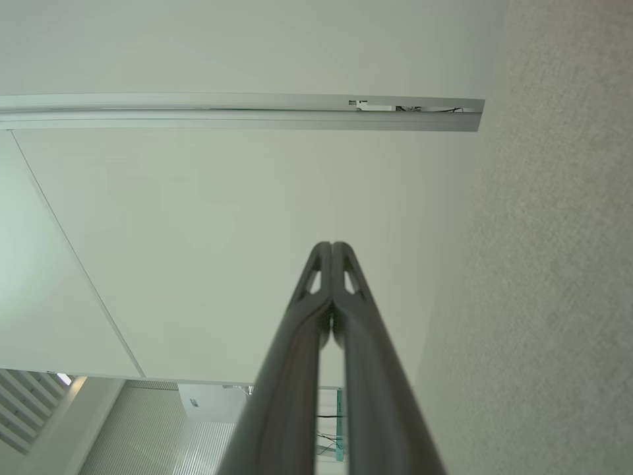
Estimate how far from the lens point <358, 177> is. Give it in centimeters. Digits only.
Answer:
71.3
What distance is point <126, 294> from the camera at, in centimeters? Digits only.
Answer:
102.9
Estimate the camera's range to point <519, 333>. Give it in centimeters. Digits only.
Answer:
23.2
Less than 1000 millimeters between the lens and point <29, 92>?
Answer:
Yep.
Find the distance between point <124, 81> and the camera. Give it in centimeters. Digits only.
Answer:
64.7
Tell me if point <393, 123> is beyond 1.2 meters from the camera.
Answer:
Nope.
